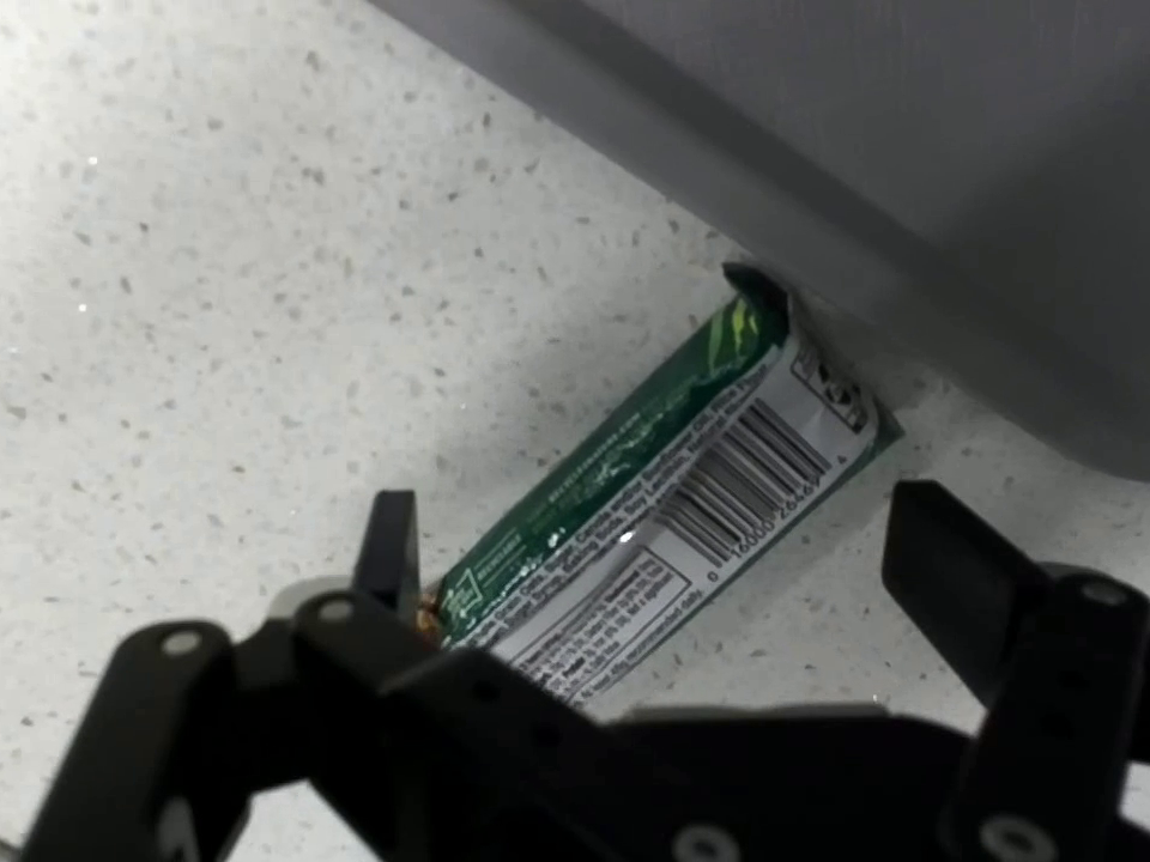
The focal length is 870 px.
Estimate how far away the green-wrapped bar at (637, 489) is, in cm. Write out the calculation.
Physical size ≈ 4.4 cm
Edges: (590, 434), (724, 588)
Apparent size = √((724 - 590)² + (588 - 434)²) = 204 px
Depth = focal length × physical size / apparent size = 870 × 4.4 / 204 = 18.8 cm
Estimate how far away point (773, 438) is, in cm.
17.3
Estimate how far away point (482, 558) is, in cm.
19.2
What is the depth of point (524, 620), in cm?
18.6
